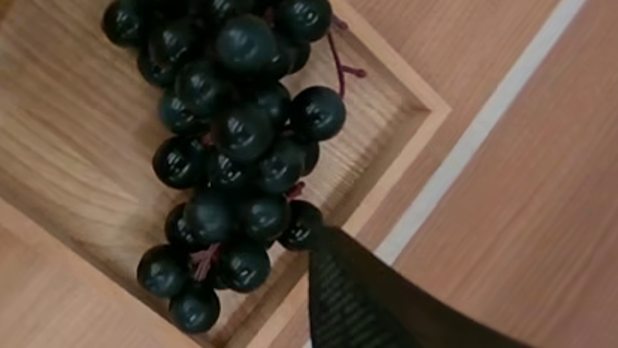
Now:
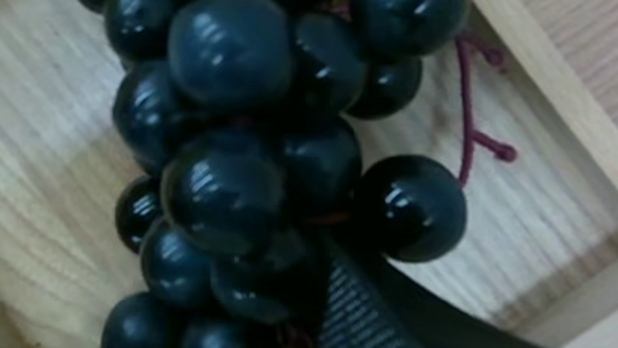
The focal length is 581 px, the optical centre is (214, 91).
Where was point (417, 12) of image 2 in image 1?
[314, 21]
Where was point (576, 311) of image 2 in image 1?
[393, 145]
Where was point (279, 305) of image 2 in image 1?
[277, 164]
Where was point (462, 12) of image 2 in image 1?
[327, 10]
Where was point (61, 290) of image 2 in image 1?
[116, 220]
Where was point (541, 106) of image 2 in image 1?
[358, 45]
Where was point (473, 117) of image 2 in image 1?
[327, 58]
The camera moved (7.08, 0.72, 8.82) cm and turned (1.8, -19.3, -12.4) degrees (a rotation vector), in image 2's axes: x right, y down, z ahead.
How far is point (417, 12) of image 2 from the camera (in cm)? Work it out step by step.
In image 1: (314, 21)
Lens distortion: small
Corrected for the turn = (314, 21) rotated by (-1.8, 19.3, 12.4) degrees = (548, 81)
Shift in x = 548 - 417 = 131 px
Pixels from centre = 548 - 214 = 334 px
Depth = (focal length · move right - pixels from centre · move ahead) / shift = (581 · 7.08 - 334 · 8.82) / 131 = (4113.48 - 2945.88) / 131 = 1167.6 / 131 = 8.9 cm
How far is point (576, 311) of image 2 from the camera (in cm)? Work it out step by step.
In image 1: (393, 145)
Lens distortion: small
Corrected for the turn = (393, 145) rotated by (-1.8, 19.3, 12.4) degrees = (620, 243)
Shift in y = 243 - 311 = -68 px
Pixels from centre = 243 - 91 = 152 px
Depth = (focal length · move down - pixels from centre · move ahead) / shift = (581 · 0.72 - 152 · 8.82) / (-68) = (418.32 - 1340.64) / (-68) = -922.32 / (-68) = 13.6 cm
